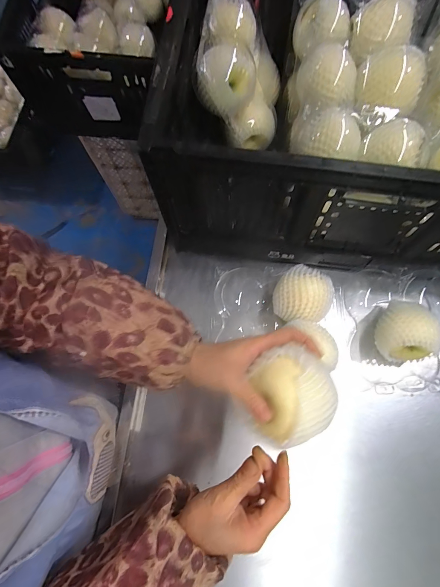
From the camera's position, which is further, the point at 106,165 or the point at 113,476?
the point at 106,165

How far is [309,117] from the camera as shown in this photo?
16.88 inches

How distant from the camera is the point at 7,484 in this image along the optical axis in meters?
0.20

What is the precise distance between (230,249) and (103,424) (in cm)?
32.7

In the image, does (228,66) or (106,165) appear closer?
(228,66)

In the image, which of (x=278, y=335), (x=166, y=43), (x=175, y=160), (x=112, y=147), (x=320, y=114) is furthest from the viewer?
(x=112, y=147)

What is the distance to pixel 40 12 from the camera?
2.850 feet

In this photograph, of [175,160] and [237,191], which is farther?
[237,191]

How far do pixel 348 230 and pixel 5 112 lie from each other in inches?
63.71

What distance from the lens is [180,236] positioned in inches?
20.20

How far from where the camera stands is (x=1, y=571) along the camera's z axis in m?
0.18

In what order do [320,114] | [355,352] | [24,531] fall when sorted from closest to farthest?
[24,531] < [320,114] < [355,352]

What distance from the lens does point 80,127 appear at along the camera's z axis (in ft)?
3.05

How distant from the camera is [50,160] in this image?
58.90 inches

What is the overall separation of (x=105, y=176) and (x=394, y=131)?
1.16 m

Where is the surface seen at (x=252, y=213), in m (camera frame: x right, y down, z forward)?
(0.048, -0.111, 0.434)

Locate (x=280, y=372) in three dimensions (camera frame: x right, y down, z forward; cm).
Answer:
(5.6, 7.3, 25.8)

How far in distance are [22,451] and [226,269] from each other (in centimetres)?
34.8

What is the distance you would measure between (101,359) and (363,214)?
37.1 centimetres

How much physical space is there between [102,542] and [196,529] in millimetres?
125

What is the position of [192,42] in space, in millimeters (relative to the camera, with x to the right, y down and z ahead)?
(-35, -355, 469)

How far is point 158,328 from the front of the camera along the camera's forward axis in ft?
0.98

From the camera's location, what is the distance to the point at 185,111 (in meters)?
0.47
